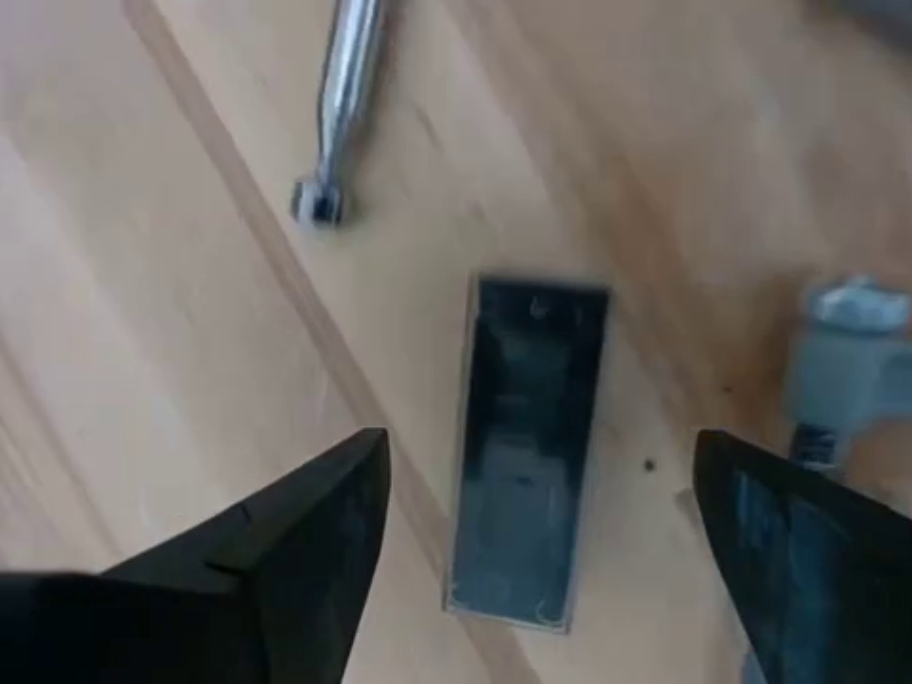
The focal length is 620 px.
breadth of the small dark rectangular block located at column 525, row 451 (millimetres) = 23
